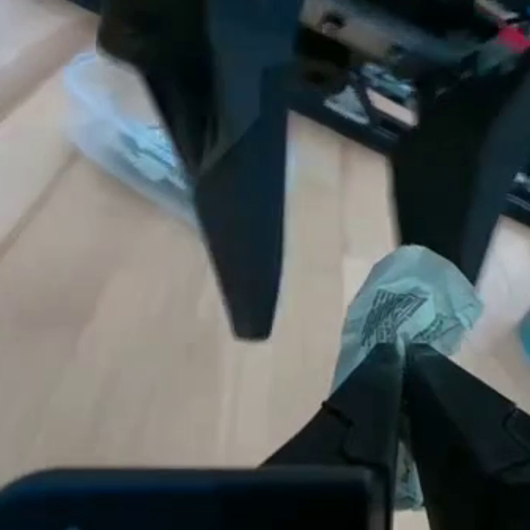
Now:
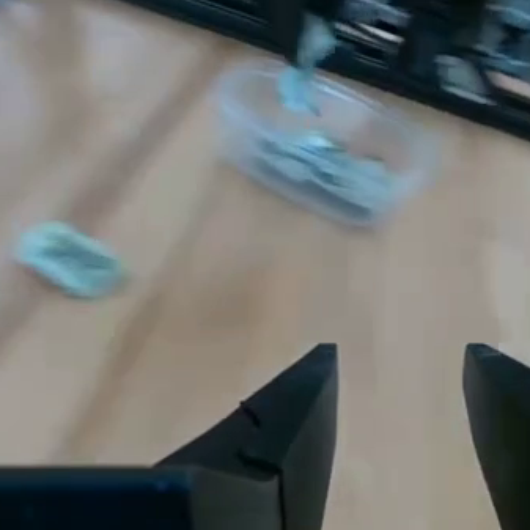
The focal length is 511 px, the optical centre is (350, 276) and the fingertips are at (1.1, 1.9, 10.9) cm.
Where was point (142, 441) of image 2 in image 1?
out of view
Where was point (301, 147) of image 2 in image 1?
[160, 146]
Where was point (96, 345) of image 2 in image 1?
out of view
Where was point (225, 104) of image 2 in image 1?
[82, 91]
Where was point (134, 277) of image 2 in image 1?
out of view
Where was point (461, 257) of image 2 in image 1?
[320, 272]
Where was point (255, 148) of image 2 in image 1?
[112, 141]
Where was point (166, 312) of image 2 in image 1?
out of view
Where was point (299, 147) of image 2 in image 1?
[159, 145]
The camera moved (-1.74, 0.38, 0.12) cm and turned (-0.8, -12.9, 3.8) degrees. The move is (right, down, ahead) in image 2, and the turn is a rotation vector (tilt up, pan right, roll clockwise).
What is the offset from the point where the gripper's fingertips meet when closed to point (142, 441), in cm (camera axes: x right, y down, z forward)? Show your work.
In image 1: out of view, so can't triangulate
Depth ≈ 20.0 cm
Right of the camera = (x − centre x) × depth ÷ focal length = (142 − 350) × 20.0 ÷ 511 = -8.1 cm
Down from the camera = (y − centre y) × depth ÷ focal length = (441 − 276) × 20.0 ÷ 511 = 6.5 cm
From the fingertips = (right, down, depth) − fingertips = (-8.1, 6.5, 20.0) − (1.1, 1.9, 10.9) = (-9.2, 4.6, 9.1) cm
Between the fingers? no
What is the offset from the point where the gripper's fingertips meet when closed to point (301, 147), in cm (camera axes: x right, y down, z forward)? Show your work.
In image 1: (160, 146)
Lens distortion: small
Without the rotation = (160, 146) rotated by (0.8, 12.9, -3.8) degrees = (274, 154)
Parallax in x = 274 − 301 = -27 px
Pixels from centre = 274 − 350 = -76 px
Depth = (focal length × move right − pixels from centre × move ahead) ÷ parallax = (511 × (-1.74) − (-76) × 0.12) ÷ (-27) = (-889.14 − (-9.12)) ÷ (-27) = -880.02 ÷ (-27) = 32.6 cm
Right of the camera = (x − centre x) × depth ÷ focal length = (301 − 350) × 32.6 ÷ 511 = -3.1 cm
Down from the camera = (y − centre y) × depth ÷ focal length = (147 − 276) × 32.6 ÷ 511 = -8.2 cm
From the fingertips = (right, down, depth) − fingertips = (-3.1, -8.2, 32.6) − (1.1, 1.9, 10.9) = (-4.2, -10.1, 21.7) cm
Between the fingers? no
